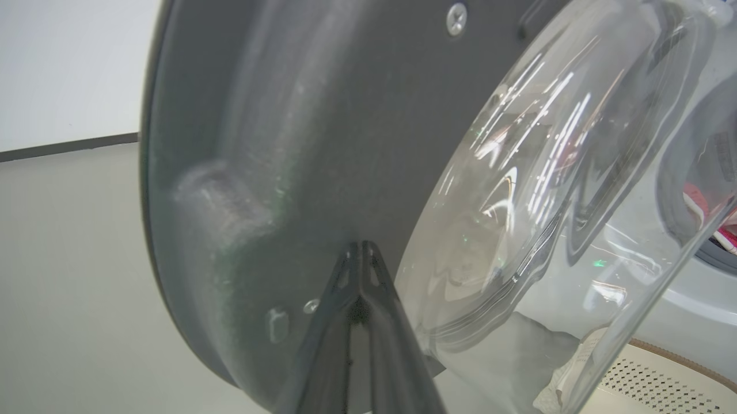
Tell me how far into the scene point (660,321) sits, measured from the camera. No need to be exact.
44 cm
